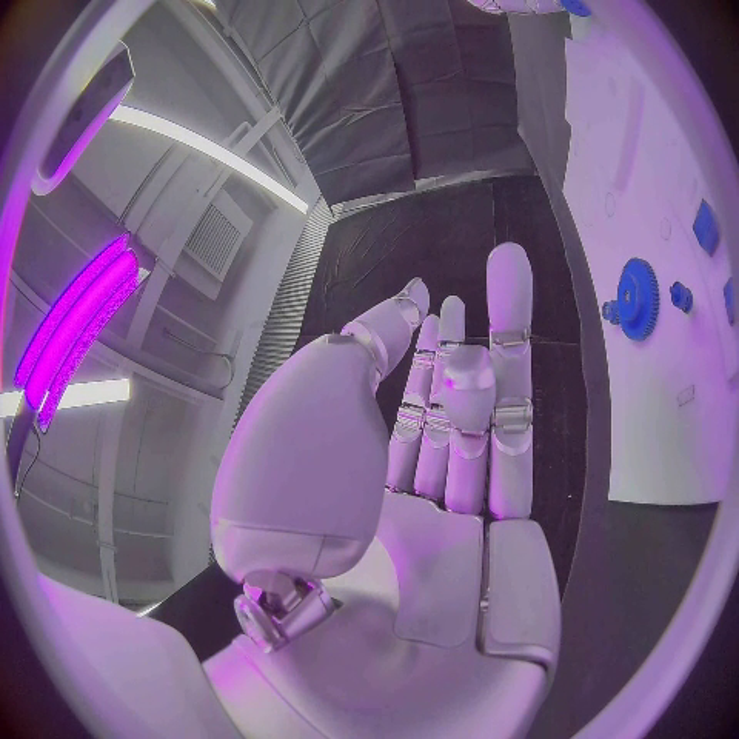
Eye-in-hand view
(1) Please tell me the depth of point <200, 514> as seen from the camera. Give it in centimeters. Leave out the unit.
Solution: 126.4
(2) Point <547, 310> and point <385, 271>: which of them is farther from the lens?
Solution: point <385, 271>
(3) Tell me how far it is between point <385, 271> and point <200, 514>. Give it in centimeters. Leave out the unit.
Solution: 210.4
(4) Is the camera more than 180 cm away from point <499, 233>?
Solution: no
(5) Less than 40 cm from the camera: is that where point <311, 147> is?
Solution: no
(6) What distance separates point <190, 317> from the camera in centimeters? Leave out the unit.
Solution: 133.5
(7) How far is point <371, 228> from where the picture was taken in centimeters? Leave out the unit.
Solution: 111.4
(8) Can you measure point <190, 317> to point <371, 228> in centimeters? Leave out the unit.
Solution: 158.0
